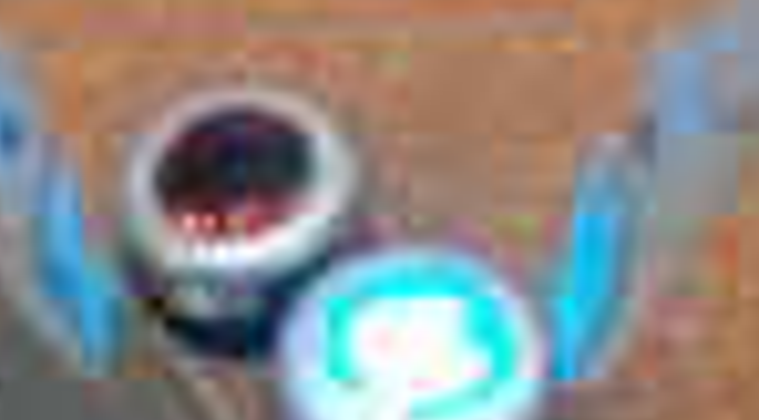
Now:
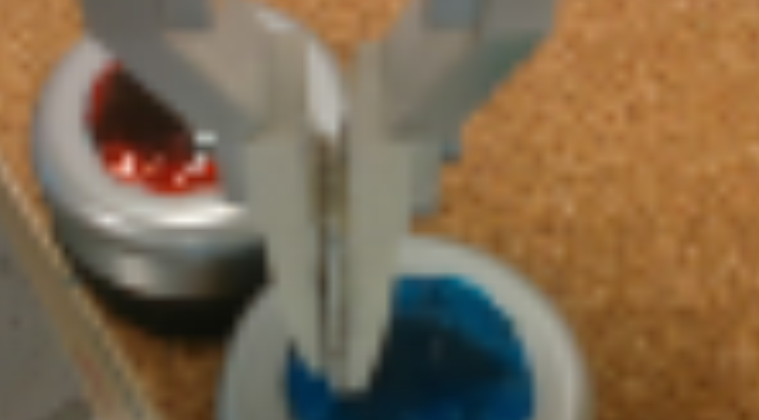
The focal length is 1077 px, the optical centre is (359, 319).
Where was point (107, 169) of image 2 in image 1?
[174, 223]
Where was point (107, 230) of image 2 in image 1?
[177, 269]
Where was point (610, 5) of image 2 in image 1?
[561, 63]
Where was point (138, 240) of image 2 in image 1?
[201, 274]
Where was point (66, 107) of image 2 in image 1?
[138, 178]
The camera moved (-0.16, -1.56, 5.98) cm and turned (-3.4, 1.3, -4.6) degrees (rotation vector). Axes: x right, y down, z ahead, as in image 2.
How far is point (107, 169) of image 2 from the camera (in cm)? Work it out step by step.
Same point in image 1: (174, 223)
Lens distortion: small
With the camera's turn undone = (174, 223) rotated by (3.4, -1.3, 4.6) degrees = (158, 142)
Disparity in x = 158 - 107 = 51 px
Pixels from centre = 158 - 359 = -201 px
Depth = (focal length * move right - pixels from centre * move ahead) / disparity = (1077 * (-0.16) - (-201) * 5.98) / 51 = (-172.32 - (-1201.98)) / 51 = 1029.66 / 51 = 20.2 cm
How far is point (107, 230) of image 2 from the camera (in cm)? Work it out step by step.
Same point in image 1: (177, 269)
Lens distortion: small
With the camera's turn undone = (177, 269) rotated by (3.4, -1.3, 4.6) degrees = (158, 189)
Disparity in x = 158 - 107 = 51 px
Pixels from centre = 158 - 359 = -201 px
Depth = (focal length * move right - pixels from centre * move ahead) / disparity = (1077 * (-0.16) - (-201) * 5.98) / 51 = (-172.32 - (-1201.98)) / 51 = 1029.66 / 51 = 20.2 cm
